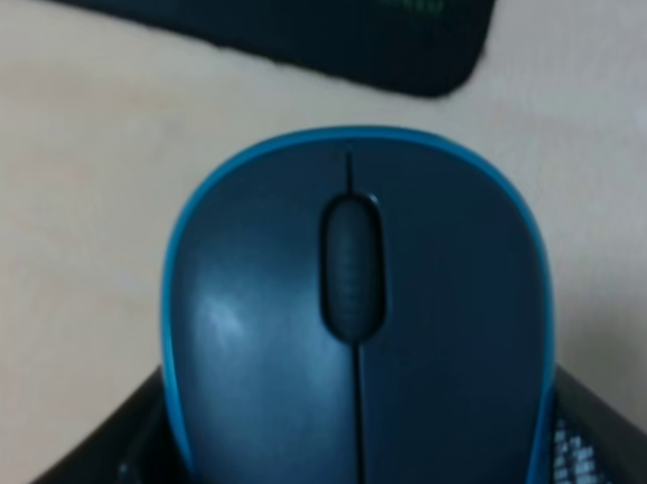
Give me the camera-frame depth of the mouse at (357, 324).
About 9.6 centimetres
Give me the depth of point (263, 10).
About 25.8 centimetres
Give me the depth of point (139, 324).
About 28.8 centimetres
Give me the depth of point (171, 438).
About 10.1 centimetres
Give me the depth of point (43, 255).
About 28.8 centimetres
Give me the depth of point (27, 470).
About 30.8 centimetres
